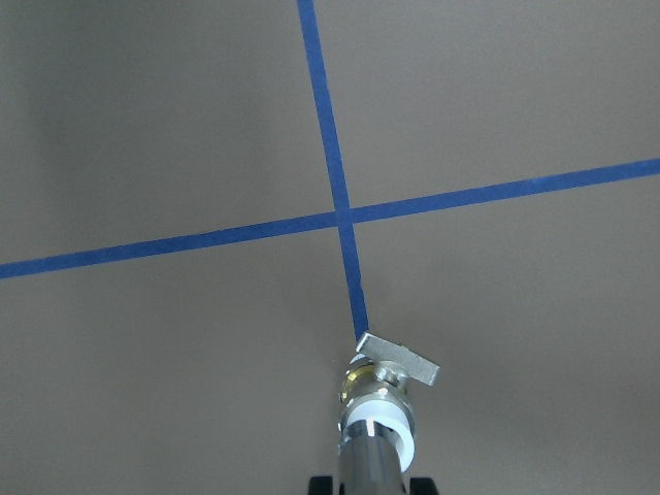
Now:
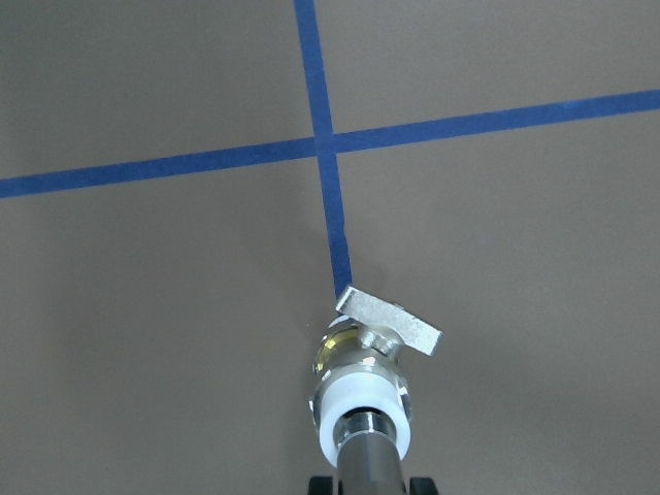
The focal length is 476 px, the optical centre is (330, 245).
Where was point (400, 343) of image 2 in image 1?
[407, 376]
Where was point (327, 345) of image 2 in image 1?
[350, 378]
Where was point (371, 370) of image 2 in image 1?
[384, 398]
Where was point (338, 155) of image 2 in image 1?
[354, 225]
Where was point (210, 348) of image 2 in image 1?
[255, 381]
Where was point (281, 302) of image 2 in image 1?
[311, 343]
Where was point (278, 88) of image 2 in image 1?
[306, 174]
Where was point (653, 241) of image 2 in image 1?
[612, 287]
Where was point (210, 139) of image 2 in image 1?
[253, 215]
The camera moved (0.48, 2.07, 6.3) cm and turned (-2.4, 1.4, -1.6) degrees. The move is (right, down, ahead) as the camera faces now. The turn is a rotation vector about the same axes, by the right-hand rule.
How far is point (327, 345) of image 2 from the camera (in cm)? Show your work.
Same point in image 1: (350, 378)
Lens distortion: small
Corrected for the turn = (350, 378) rotated by (2.4, -1.4, 1.6) degrees = (335, 357)
Disparity in y = 357 - 345 = 12 px
Pixels from centre = 357 - 245 = 112 px
Depth = (focal length · move down - pixels from centre · move ahead) / disparity = (476 · 2.07 - 112 · 6.3) / 12 = (985.32 - 705.6) / 12 = 279.72 / 12 = 23.3 cm
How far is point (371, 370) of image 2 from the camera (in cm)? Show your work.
Same point in image 1: (384, 398)
Lens distortion: small
Corrected for the turn = (384, 398) rotated by (2.4, -1.4, 1.6) degrees = (368, 377)
Disparity in y = 377 - 370 = 7 px, too small to triangulate
Depth by eye ≈ 19.3 cm
